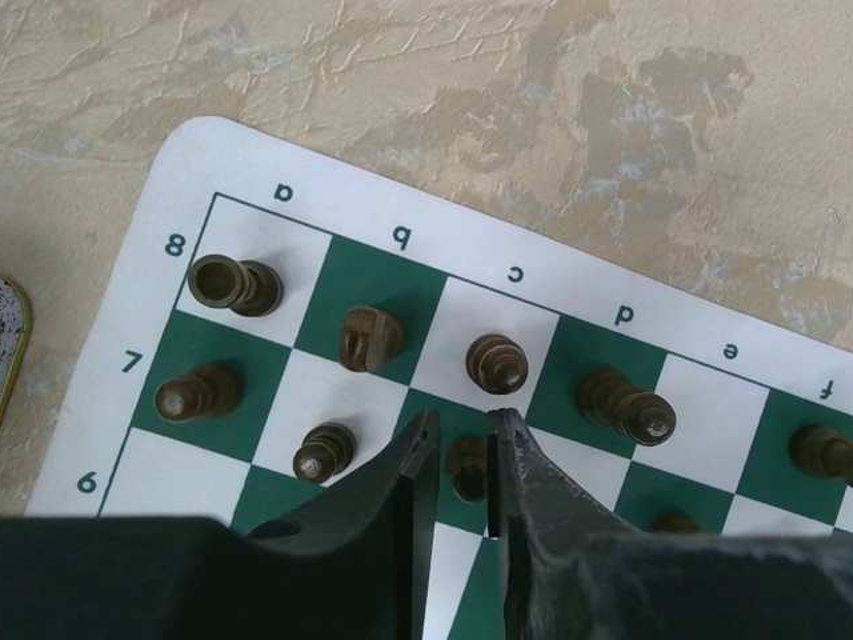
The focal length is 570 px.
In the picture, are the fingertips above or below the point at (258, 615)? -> Above
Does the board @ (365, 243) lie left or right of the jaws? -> Left
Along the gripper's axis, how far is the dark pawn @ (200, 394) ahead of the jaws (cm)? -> Roughly 0.6 cm
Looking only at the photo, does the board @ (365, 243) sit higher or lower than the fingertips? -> Higher
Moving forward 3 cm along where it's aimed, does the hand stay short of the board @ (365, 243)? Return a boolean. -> True
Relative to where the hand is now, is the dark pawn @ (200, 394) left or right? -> Left
